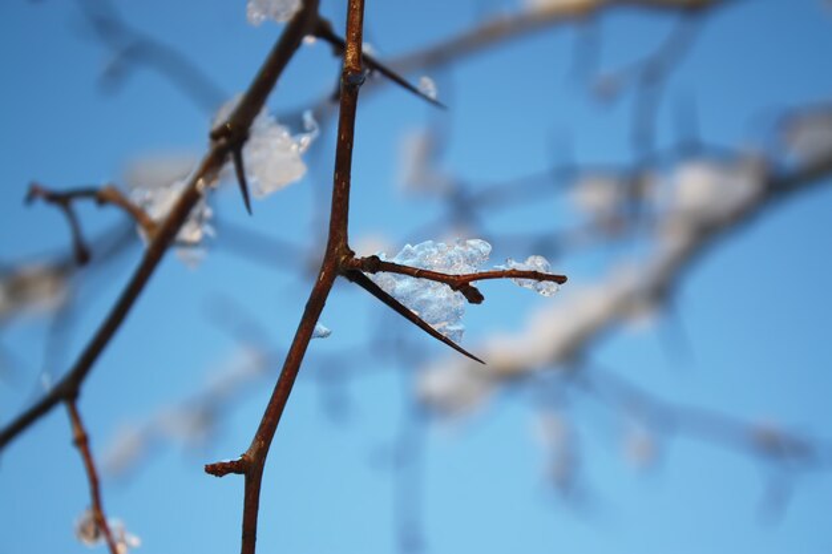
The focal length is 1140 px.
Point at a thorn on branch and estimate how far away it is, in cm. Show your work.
Pixel: (403, 310)
Endpoints: (346, 271), (484, 363)
Apparent span = √((484 - 346)² + (363 - 271)²) = 166 px
Actual span ≈ 2.8 cm
Distance from the camera = focal length · actual span / apparent span = 1140 · 2.8 / 166 = 19.2 cm
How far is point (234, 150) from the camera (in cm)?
27.3
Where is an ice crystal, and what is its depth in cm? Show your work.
Pixel: (431, 291)
Endpoints: (414, 311), (469, 239)
Apparent span = √((469 - 414)² + (311 - 239)²) = 91 px
Actual span ≈ 1.7 cm
Distance from the camera = focal length · actual span / apparent span = 1140 · 1.7 / 91 = 21.3 cm
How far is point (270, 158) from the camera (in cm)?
28.8
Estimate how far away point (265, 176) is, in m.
0.289
